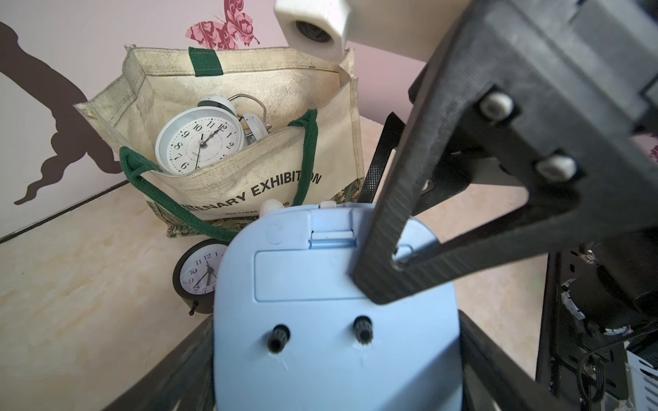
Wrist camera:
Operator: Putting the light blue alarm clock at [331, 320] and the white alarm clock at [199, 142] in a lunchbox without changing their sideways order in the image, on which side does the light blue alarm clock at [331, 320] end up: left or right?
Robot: Right.
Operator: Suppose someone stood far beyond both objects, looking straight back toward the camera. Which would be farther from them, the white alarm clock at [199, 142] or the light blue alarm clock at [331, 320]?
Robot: The light blue alarm clock.
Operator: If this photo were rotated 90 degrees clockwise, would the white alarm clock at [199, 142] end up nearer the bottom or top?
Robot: Top.
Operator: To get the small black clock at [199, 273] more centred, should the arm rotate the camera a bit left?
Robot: Yes.
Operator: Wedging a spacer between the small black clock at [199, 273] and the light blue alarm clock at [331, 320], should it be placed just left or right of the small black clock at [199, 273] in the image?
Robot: Right.
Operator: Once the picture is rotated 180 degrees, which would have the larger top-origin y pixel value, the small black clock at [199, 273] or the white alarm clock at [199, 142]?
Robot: The white alarm clock.
